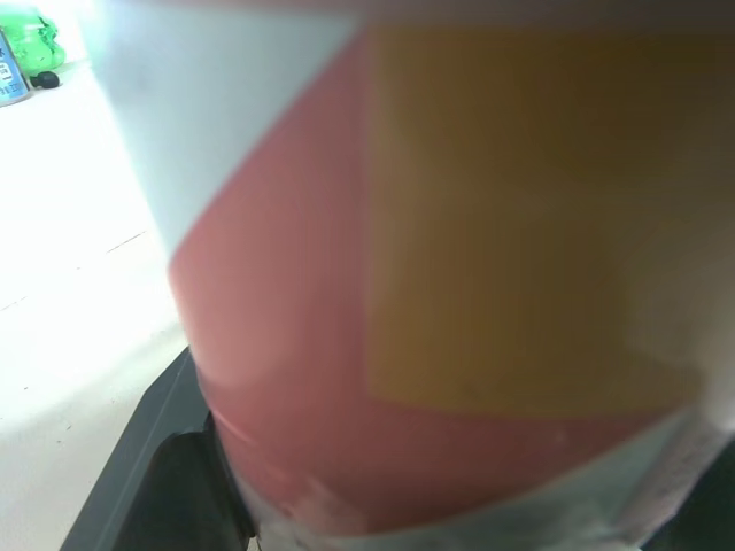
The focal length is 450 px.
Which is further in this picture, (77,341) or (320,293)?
(77,341)

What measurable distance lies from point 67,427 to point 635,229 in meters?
0.133

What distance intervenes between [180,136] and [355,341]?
3.1 cm

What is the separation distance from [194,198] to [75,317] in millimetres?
126

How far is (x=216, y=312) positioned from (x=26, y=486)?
3.22 inches

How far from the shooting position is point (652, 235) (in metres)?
0.047

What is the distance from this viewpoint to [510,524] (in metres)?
0.064

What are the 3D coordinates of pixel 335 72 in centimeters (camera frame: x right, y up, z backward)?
(-0.3, 1.9, -4.4)

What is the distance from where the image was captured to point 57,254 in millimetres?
184

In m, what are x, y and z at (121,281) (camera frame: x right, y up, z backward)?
(-0.092, -0.003, -0.167)

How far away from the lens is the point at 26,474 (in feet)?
0.340

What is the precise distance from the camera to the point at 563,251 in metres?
0.047

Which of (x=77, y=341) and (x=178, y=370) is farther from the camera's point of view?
(x=77, y=341)

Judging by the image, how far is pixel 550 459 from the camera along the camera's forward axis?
58mm

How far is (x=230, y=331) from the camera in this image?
61 mm

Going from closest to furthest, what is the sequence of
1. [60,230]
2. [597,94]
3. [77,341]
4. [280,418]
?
1. [597,94]
2. [280,418]
3. [77,341]
4. [60,230]

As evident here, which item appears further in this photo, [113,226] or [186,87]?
[113,226]

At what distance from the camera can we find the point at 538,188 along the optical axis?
0.045 meters

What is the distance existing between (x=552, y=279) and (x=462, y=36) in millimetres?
26

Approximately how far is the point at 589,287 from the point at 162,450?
0.059 m

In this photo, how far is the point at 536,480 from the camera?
6.0 cm

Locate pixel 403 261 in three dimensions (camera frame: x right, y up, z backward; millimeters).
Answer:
(4, 1, -49)

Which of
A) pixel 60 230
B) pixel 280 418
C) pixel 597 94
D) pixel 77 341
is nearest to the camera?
pixel 597 94
